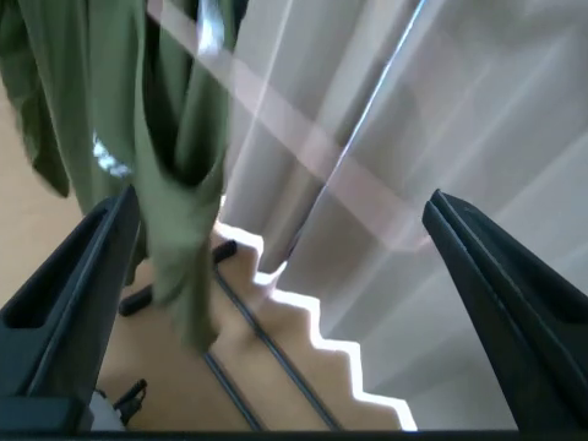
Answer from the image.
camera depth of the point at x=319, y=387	106 centimetres
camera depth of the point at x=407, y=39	57 centimetres
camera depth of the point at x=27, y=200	116 centimetres
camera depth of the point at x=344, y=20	62 centimetres
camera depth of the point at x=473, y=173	61 centimetres
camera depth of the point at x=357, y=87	68 centimetres
